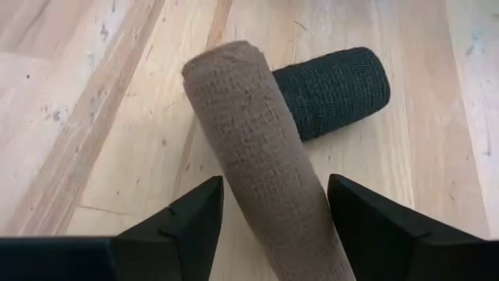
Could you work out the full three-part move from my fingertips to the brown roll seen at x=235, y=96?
Left 16 mm; up 41 mm; back 14 mm

